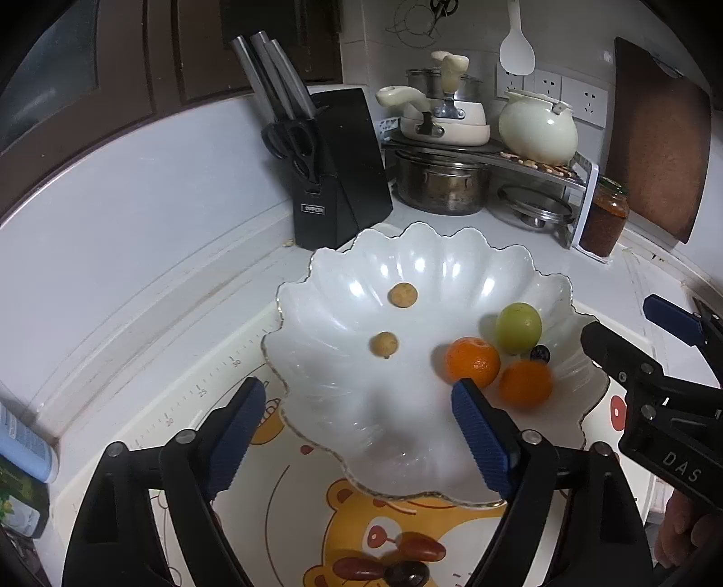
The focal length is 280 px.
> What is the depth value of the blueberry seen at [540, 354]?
Around 212 millimetres.
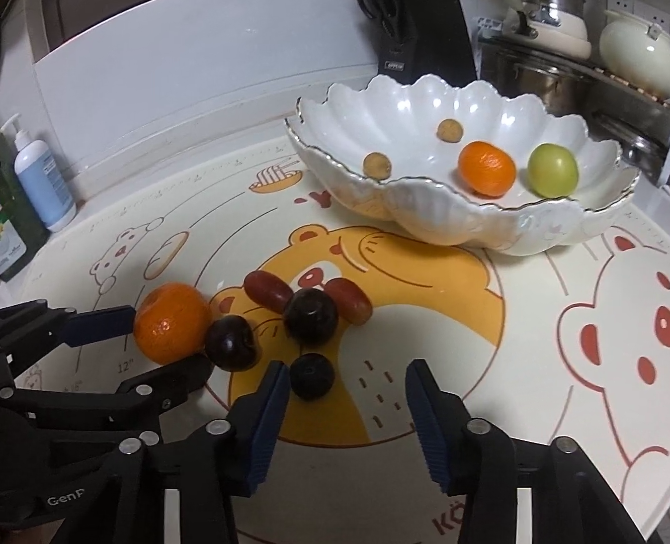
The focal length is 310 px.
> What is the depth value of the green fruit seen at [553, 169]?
Around 191 millimetres.
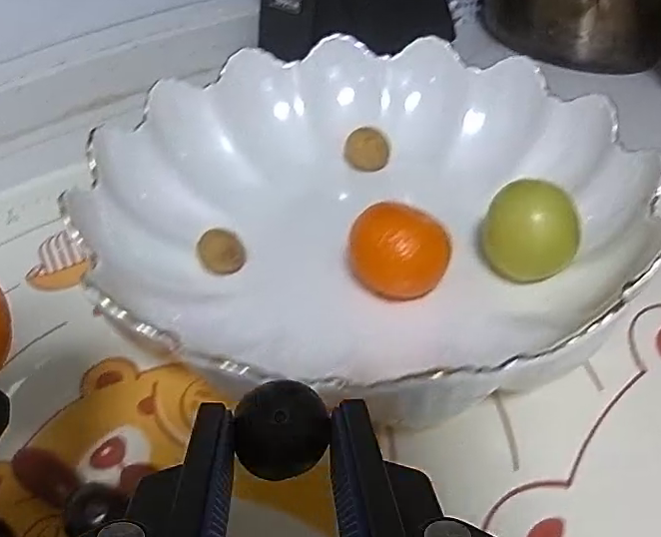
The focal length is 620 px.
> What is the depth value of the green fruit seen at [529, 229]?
Around 270 millimetres.
